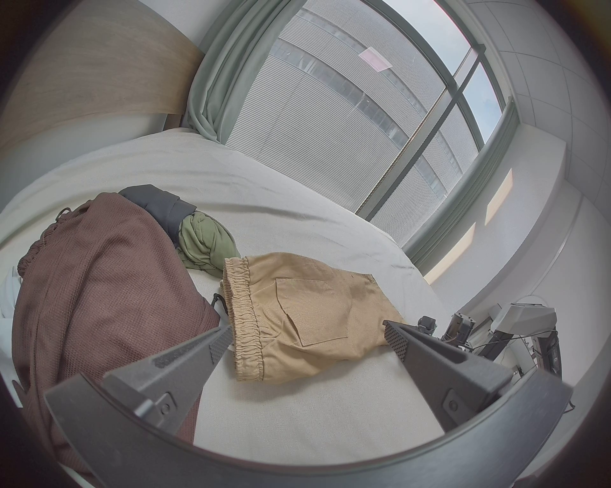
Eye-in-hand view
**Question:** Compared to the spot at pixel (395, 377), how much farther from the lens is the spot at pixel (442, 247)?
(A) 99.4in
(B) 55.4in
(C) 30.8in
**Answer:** (B) 55.4in

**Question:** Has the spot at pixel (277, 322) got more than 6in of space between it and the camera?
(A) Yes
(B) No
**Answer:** (A) Yes

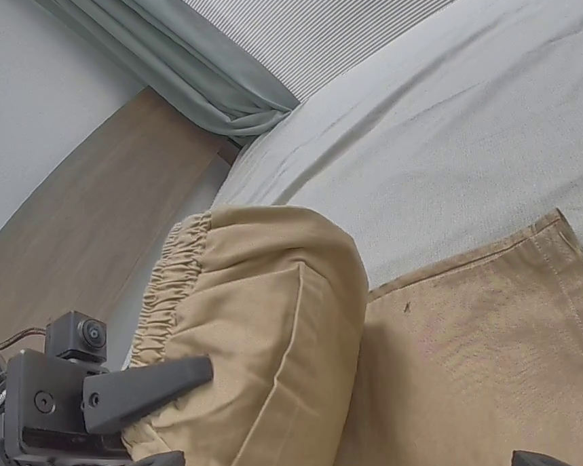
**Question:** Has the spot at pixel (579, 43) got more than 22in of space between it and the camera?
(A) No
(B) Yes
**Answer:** (A) No

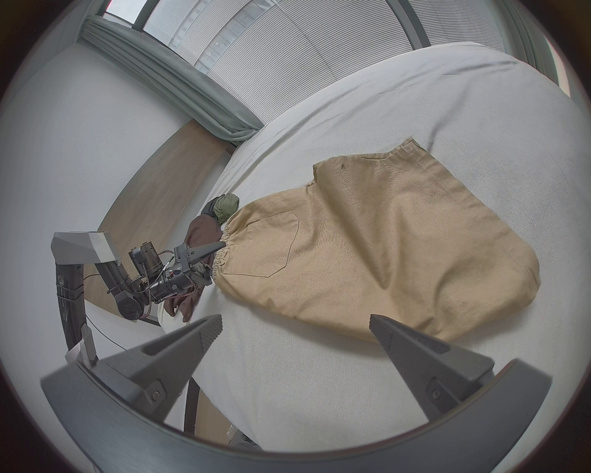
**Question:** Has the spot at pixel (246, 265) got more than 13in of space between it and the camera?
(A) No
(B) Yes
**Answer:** (A) No

